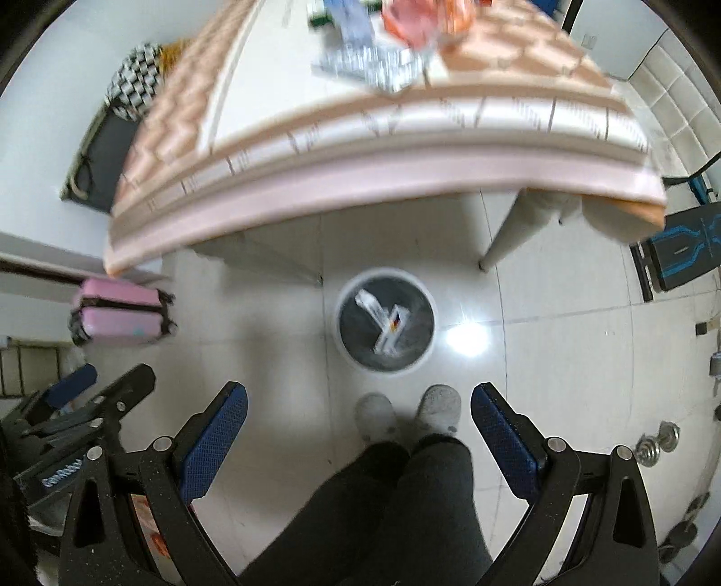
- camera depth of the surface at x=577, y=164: 145 millimeters
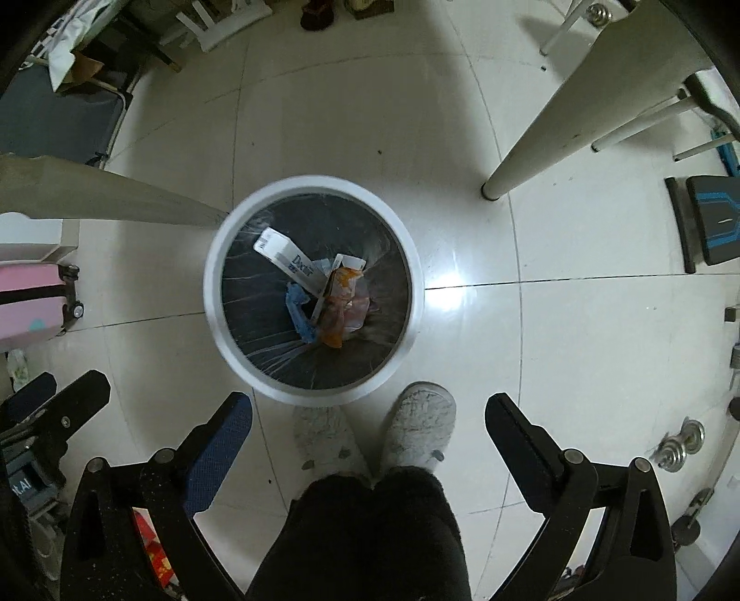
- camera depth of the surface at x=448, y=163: 485 millimeters
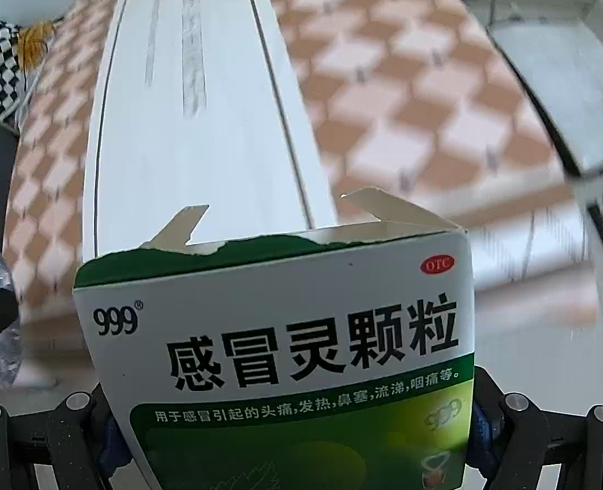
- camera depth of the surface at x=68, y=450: 54 millimeters
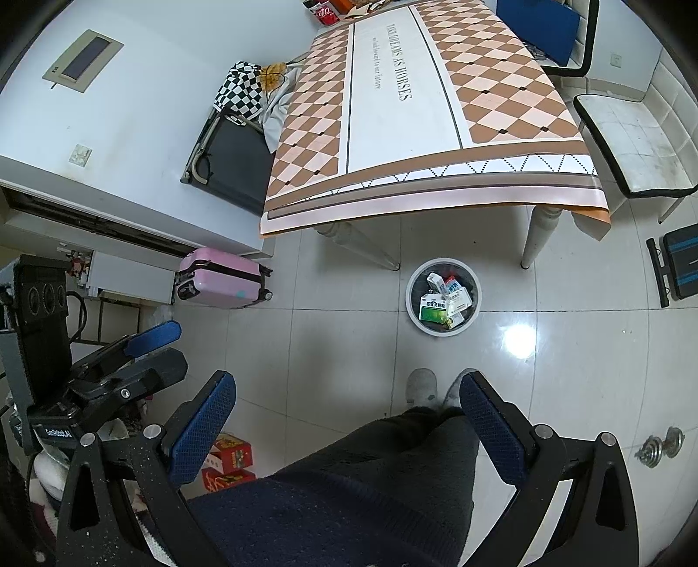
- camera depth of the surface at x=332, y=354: 1257 millimeters
